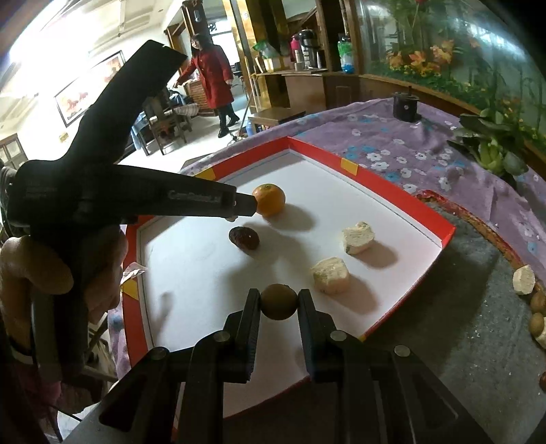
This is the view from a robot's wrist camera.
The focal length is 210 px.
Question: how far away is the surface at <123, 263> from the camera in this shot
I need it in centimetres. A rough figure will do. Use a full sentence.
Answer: The z-distance from the camera to the surface at <123, 263> is 18 centimetres.

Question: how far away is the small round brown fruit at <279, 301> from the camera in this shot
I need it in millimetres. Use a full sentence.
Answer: The small round brown fruit at <279, 301> has a depth from the camera of 110 millimetres.

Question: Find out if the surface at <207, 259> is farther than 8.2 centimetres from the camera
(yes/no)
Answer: Yes.

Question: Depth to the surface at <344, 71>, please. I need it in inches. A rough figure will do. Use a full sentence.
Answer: The surface at <344, 71> has a depth from the camera of 40 inches.

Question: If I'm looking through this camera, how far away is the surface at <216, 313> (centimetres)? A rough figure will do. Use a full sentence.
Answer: The surface at <216, 313> is at a depth of 15 centimetres.

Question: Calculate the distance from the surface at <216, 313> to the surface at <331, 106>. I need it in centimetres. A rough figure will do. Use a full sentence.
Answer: A string stretched from the surface at <216, 313> to the surface at <331, 106> would measure 156 centimetres.

